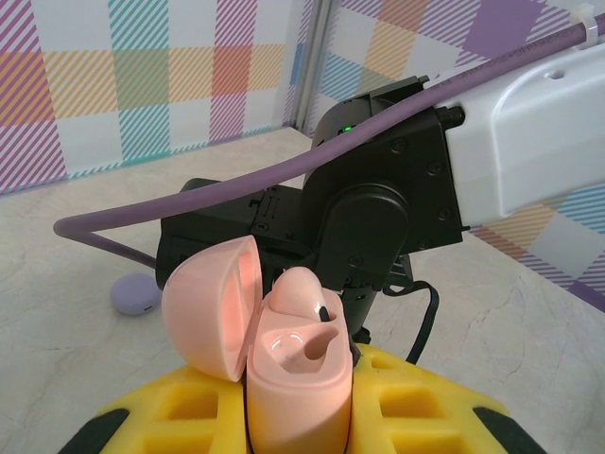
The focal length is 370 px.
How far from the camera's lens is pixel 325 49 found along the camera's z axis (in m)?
0.796

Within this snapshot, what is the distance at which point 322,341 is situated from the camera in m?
0.079

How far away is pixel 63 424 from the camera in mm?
293

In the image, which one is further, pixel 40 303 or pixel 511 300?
pixel 511 300

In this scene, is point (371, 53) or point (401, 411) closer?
point (401, 411)

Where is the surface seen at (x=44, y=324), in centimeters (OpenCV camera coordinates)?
(-24.4, 9.3, 35.5)

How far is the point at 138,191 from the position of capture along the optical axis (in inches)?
21.50

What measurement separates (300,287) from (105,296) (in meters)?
0.376

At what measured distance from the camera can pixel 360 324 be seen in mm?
224

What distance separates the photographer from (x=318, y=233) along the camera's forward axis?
16.7 cm

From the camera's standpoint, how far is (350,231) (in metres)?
0.149

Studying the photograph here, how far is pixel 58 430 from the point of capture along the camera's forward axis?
0.288 meters

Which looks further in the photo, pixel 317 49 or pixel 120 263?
pixel 317 49

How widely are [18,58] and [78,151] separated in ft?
0.466

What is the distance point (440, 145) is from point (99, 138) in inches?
22.27

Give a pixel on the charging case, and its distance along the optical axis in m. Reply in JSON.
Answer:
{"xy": [293, 378], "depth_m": 0.064}

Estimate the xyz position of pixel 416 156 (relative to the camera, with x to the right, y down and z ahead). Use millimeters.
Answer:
(45, -27, 141)

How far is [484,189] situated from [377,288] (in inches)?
2.47

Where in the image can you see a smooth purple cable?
(236, 194)
